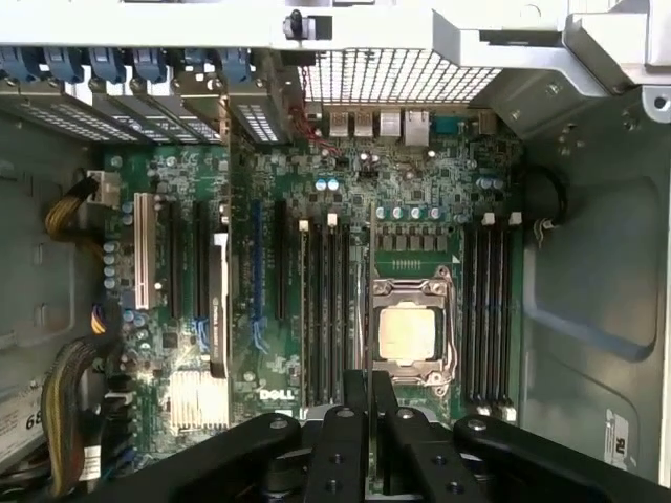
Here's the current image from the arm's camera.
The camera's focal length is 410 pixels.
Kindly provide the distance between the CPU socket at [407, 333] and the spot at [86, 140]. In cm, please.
Around 27.5 cm, point to point.
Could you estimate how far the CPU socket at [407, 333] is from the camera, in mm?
Estimated at 313 mm.
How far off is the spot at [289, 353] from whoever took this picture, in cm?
Somewhere near 32.0 cm.
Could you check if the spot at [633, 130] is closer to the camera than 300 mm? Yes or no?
yes
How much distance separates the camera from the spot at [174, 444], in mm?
Approximately 321 mm.
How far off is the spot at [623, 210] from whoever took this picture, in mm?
Depth: 204 mm.
